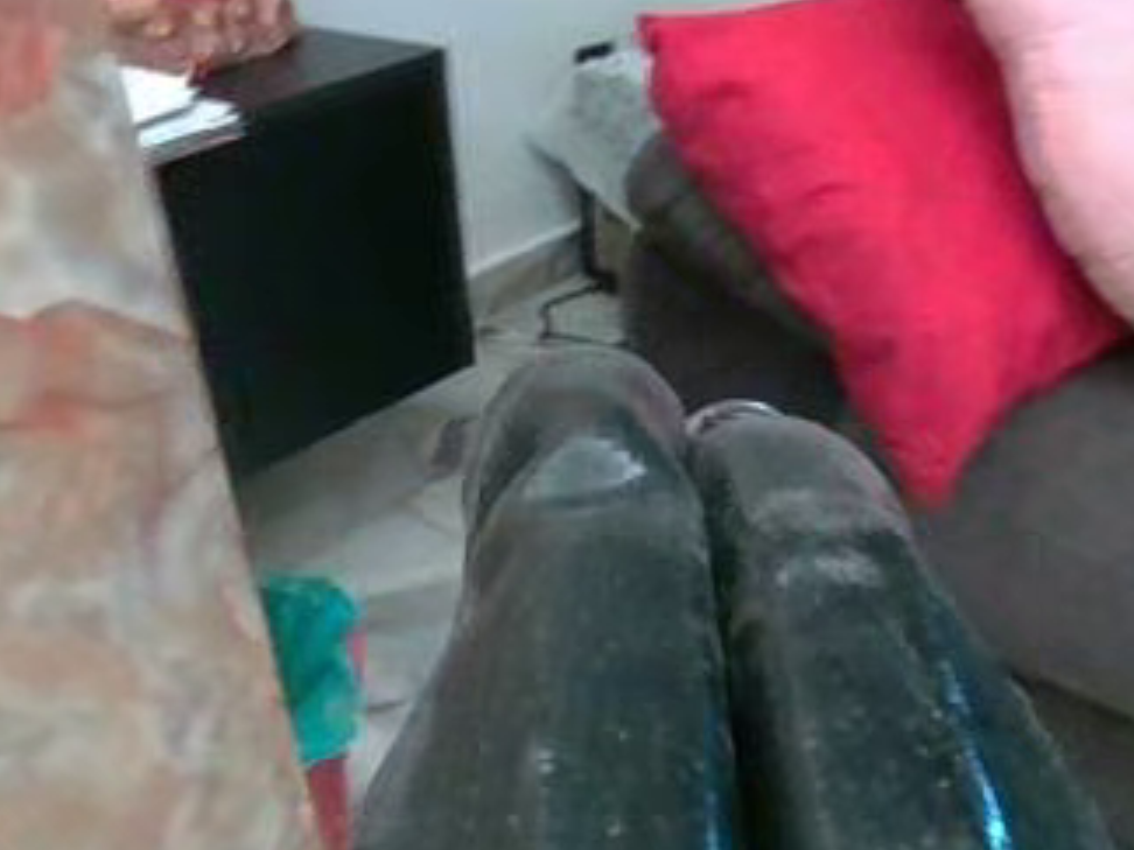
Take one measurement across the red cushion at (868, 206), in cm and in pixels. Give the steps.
Actual size ≈ 18.5 cm
Opposite edges: (771, 272), (1007, 115)
Size in the image = sqrt((1007 - 771)^2 + (272 - 115)^2) = 283 px
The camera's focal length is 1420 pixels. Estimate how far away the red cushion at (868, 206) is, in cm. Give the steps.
Distance = focal length * actual size / size in the image = 1420 * 18.5 / 283 = 92.8 cm
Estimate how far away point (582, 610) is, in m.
0.063
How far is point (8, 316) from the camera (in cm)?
49.3
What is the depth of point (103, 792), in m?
0.574
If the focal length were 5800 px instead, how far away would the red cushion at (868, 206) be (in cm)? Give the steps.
Distance = focal length * actual size / size in the image = 5800 * 18.5 / 283 = 379.2 cm
